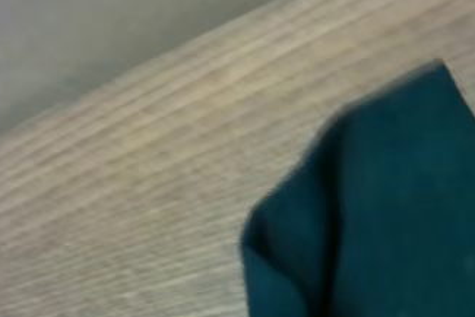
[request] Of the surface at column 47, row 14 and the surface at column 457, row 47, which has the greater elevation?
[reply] The surface at column 47, row 14.
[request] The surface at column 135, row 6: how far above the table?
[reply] 2.1 cm.
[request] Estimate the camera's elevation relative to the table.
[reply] 12.5 cm.
